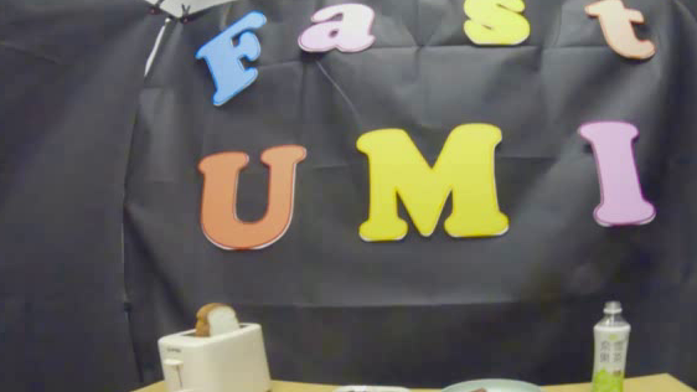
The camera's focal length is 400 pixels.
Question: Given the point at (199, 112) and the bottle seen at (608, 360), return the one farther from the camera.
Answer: The point at (199, 112), it's more distant.

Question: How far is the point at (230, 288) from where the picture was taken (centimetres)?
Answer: About 98 cm from the camera.

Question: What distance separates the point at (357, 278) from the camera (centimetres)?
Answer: 91 cm.

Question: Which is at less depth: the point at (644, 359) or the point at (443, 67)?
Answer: It looks like the point at (644, 359) is nearer.

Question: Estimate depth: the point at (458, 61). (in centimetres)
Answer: Roughly 99 cm.

